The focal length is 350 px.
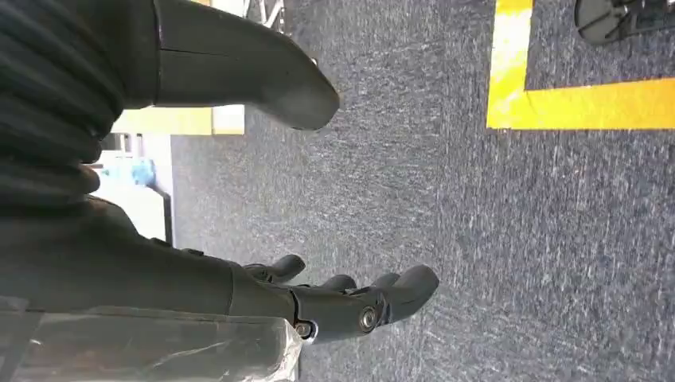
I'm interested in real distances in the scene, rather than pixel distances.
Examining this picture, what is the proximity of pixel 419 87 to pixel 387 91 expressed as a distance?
8.7 cm

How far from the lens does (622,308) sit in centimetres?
44.8

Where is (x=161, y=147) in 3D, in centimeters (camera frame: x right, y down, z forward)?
(-115.4, -30.3, 225.0)

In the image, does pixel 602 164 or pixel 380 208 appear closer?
pixel 602 164

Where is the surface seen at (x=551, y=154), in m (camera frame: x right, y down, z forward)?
(0.311, -0.057, 0.497)

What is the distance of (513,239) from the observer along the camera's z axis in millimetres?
551

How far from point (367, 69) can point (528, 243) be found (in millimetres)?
492

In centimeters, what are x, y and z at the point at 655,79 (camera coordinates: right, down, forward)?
(37.4, -13.5, 40.2)

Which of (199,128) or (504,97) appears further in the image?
(199,128)

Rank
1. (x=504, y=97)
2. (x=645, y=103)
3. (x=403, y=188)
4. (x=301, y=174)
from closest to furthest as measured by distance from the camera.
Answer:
1. (x=645, y=103)
2. (x=504, y=97)
3. (x=403, y=188)
4. (x=301, y=174)

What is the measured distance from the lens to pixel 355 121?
0.82 m

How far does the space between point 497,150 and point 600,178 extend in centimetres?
14.7

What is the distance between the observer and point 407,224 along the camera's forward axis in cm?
72.9

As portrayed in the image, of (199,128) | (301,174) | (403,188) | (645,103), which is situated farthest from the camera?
(199,128)

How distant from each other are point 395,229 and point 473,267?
190mm

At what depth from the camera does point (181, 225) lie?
2124mm

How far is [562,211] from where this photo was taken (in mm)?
491

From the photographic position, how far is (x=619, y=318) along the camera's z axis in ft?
1.48

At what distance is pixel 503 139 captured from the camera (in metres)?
0.55

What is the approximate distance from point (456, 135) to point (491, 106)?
79 millimetres

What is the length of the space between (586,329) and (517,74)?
38.6 centimetres

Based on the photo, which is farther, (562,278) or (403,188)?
(403,188)

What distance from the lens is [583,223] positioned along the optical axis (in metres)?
0.47
